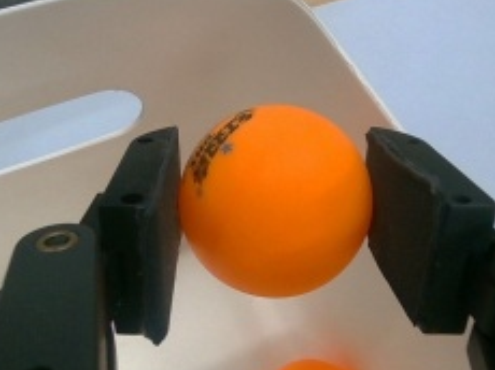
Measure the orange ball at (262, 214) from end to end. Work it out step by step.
True size ≈ 4.4 cm
Endpoints: (208, 268), (344, 133)
Size in the image = sqrt((344 - 208)^2 + (268 - 133)^2) = 192 px
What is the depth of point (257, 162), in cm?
10.0
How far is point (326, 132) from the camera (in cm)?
10.6
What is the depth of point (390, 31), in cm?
31.9
